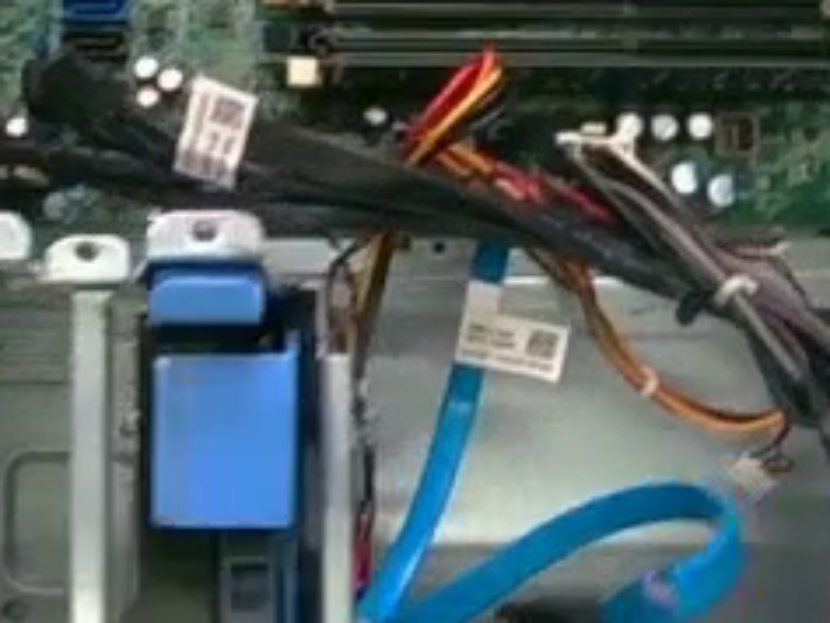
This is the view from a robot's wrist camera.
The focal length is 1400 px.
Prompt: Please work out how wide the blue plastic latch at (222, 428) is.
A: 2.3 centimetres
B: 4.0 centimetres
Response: A: 2.3 centimetres

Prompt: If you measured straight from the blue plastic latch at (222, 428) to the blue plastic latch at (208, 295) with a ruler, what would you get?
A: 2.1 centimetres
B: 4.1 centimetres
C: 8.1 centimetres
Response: A: 2.1 centimetres

